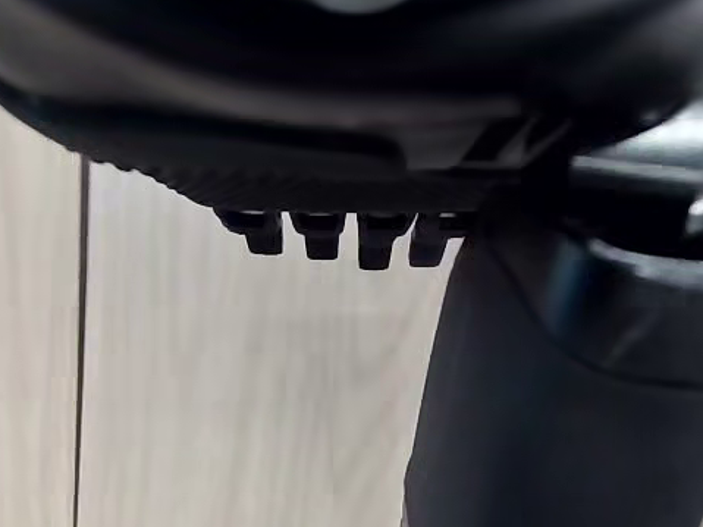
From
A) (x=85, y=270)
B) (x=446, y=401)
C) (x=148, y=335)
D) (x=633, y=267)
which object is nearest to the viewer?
(x=633, y=267)

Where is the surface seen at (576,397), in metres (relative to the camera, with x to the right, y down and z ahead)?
(0.023, 0.014, 0.043)

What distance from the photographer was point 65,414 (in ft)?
0.955

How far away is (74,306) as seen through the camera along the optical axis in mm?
279

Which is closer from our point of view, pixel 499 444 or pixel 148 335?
pixel 499 444

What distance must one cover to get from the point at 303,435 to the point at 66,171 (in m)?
0.251

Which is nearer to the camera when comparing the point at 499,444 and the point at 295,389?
the point at 499,444

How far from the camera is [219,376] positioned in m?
0.336

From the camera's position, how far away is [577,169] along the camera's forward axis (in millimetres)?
53

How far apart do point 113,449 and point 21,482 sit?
2.46 inches

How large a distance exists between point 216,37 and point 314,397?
0.330m

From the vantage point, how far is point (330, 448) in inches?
14.13

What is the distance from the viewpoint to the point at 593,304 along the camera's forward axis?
4.2 centimetres

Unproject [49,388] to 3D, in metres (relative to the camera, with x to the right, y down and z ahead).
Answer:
(-0.203, 0.084, 0.287)

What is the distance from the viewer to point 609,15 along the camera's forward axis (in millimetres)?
44

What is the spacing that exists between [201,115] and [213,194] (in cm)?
2.5

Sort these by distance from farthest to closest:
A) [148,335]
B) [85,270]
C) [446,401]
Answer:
[148,335] → [85,270] → [446,401]

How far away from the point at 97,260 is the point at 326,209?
0.256 m

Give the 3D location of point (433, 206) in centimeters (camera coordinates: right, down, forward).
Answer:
(1.4, -0.9, 7.4)

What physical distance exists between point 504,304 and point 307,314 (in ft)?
0.945

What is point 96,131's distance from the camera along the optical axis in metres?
0.054

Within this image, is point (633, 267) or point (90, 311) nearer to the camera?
point (633, 267)

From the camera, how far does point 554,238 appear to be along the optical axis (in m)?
0.051
